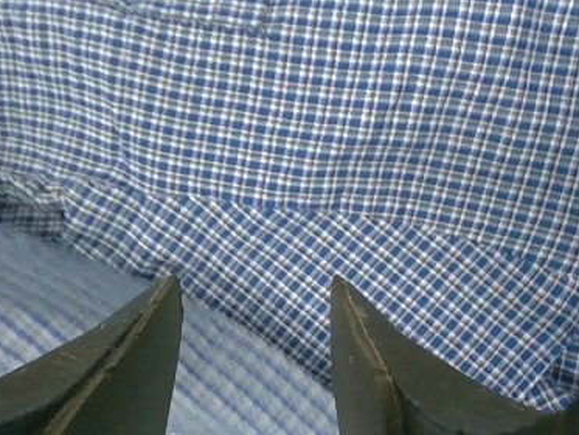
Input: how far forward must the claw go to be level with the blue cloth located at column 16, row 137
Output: Approx. 12.9 centimeters
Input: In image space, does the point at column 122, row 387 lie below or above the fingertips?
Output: Below
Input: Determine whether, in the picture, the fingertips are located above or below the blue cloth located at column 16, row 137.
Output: Below
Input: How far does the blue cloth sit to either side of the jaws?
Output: 11.6 centimeters to the left
